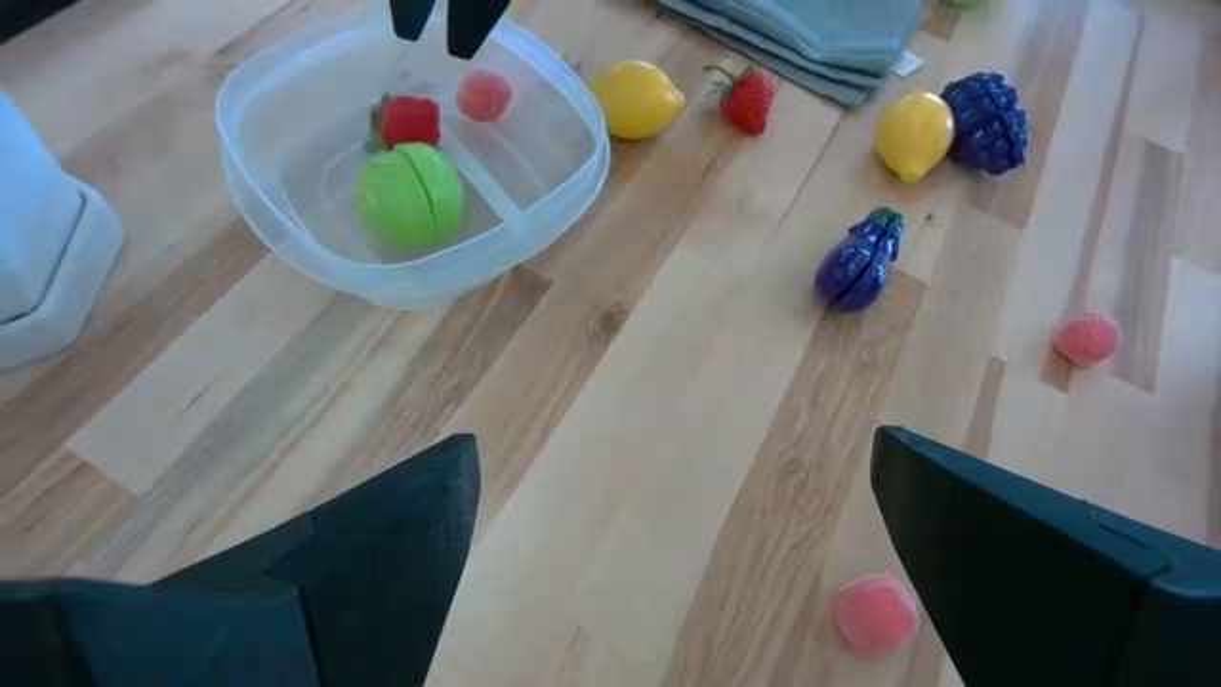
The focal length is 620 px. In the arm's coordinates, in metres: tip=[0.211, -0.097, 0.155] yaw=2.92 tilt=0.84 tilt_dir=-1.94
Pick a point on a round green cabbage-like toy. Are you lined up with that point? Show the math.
Round green cabbage-like toy: at (409, 184)
Going straight down, the gripper lands at: (577, 581)
Gap right in the image: about -0.088 m
Gap up in the image: about 0.168 m
Image right, in the arm's axes = (cos(yaw), sin(yaw)) = (cos(2.92), sin(2.92)) = (-0.976, 0.220)
Image up, in the arm's axes = (-sin(yaw), cos(yaw)) = (-0.220, -0.976)
Move = gap right * image right + gap up * image up = -0.088 * (-0.976, 0.220) + 0.168 * (-0.220, -0.976) = (0.049, -0.183) m
New position = tip + move = (0.211, -0.097) + (0.049, -0.183) = (0.260, -0.280) m
Distance to move = sqrt(0.049^2 + (-0.183)^2) = 0.189 m
Lined up (within 0.02 m)? 0.189 >= 0.02, so no
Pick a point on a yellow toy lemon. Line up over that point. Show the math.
Yellow toy lemon: at (912, 142)
Going straight down, the gripper lands at: (577, 581)
Gap right in the image: about 0.189 m
Gap up in the image: about 0.244 m
Image right, in the arm's axes = (cos(yaw), sin(yaw)) = (cos(2.92), sin(2.92)) = (-0.976, 0.220)
Image up, in the arm's axes = (-sin(yaw), cos(yaw)) = (-0.220, -0.976)
Move = gap right * image right + gap up * image up = 0.189 * (-0.976, 0.220) + 0.244 * (-0.220, -0.976) = (-0.238, -0.197) m
New position = tip + move = (0.211, -0.097) + (-0.238, -0.197) = (-0.027, -0.294) m
Distance to move = sqrt((-0.238)^2 + (-0.197)^2) = 0.309 m
Lined up to begin with (within 0.02 m)? 0.309 >= 0.02, so no
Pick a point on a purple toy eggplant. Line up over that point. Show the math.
Purple toy eggplant: at (849, 283)
Going straight down, the gripper lands at: (577, 581)
Gap right in the image: about 0.132 m
Gap up in the image: about 0.142 m
Image right, in the arm's axes = (cos(yaw), sin(yaw)) = (cos(2.92), sin(2.92)) = (-0.976, 0.220)
Image up, in the arm's axes = (-sin(yaw), cos(yaw)) = (-0.220, -0.976)
Move = gap right * image right + gap up * image up = 0.132 * (-0.976, 0.220) + 0.142 * (-0.220, -0.976) = (-0.160, -0.110) m
New position = tip + move = (0.211, -0.097) + (-0.160, -0.110) = (0.051, -0.207) m
Distance to move = sqrt((-0.160)^2 + (-0.110)^2) = 0.194 m
Lined up to begin with (within 0.02 m)? 0.194 >= 0.02, so no
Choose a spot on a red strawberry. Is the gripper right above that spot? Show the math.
Red strawberry: at (748, 94)
Going straight down, the gripper lands at: (577, 581)
Gap right in the image: about 0.093 m
Gap up in the image: about 0.278 m
Image right, in the arm's axes = (cos(yaw), sin(yaw)) = (cos(2.92), sin(2.92)) = (-0.976, 0.220)
Image up, in the arm's axes = (-sin(yaw), cos(yaw)) = (-0.220, -0.976)
Move = gap right * image right + gap up * image up = 0.093 * (-0.976, 0.220) + 0.278 * (-0.220, -0.976) = (-0.152, -0.251) m
New position = tip + move = (0.211, -0.097) + (-0.152, -0.251) = (0.059, -0.348) m
Distance to move = sqrt((-0.152)^2 + (-0.251)^2) = 0.293 m
Lined up (within 0.02 m)? 0.293 >= 0.02, so no
